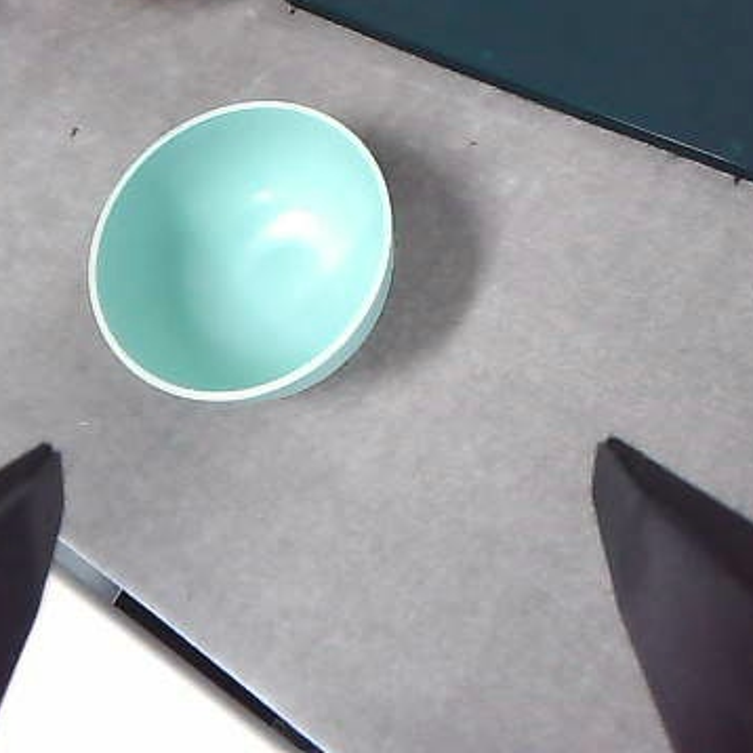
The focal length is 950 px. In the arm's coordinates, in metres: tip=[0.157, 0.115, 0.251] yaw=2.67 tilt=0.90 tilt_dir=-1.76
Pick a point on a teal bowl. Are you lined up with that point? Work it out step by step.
Teal bowl: pixel (238, 263)
Spot straight below the gripper: (549, 637)
Gap right in the image ≈ -0.110 m
Gap up in the image ≈ 0.143 m
Image right, in the arm's axes = (cos(yaw), sin(yaw)) = (cos(2.67), sin(2.67)) = (-0.891, 0.454)
Image up, in the arm's axes = (-sin(yaw), cos(yaw)) = (-0.454, -0.891)
Move = gap right × image right + gap up × image up = -0.110 × (-0.891, 0.454) + 0.143 × (-0.454, -0.891) = (0.033, -0.177) m
New position = tip + move = (0.157, 0.115) + (0.033, -0.177) = (0.190, -0.062) m
Length of the move = √(0.033² + (-0.177)²) = 0.180 m
Lined up (within 0.02 m)? 0.180 ≥ 0.02, so no
